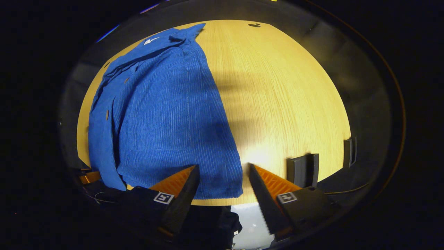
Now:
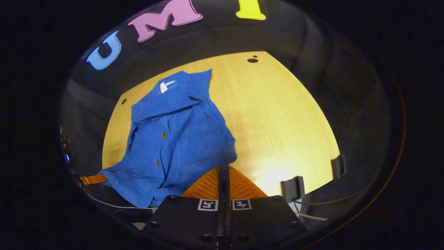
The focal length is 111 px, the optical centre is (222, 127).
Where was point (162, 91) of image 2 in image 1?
[144, 44]
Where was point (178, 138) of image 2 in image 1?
[140, 81]
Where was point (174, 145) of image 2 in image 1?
[133, 89]
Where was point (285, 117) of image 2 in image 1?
[291, 71]
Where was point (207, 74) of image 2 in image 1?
[199, 26]
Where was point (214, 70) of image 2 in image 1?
[209, 27]
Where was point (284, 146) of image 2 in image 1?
[291, 102]
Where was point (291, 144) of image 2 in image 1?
[300, 103]
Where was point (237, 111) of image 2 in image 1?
[227, 53]
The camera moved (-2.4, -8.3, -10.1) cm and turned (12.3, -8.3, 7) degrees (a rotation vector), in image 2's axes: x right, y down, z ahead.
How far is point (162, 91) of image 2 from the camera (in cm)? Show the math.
Same point in image 1: (144, 44)
Lens distortion: too large to triangulate
Estimated depth: about 45.4 cm
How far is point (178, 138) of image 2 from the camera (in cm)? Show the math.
Same point in image 1: (140, 81)
Lens distortion: too large to triangulate
Estimated depth: about 30.3 cm
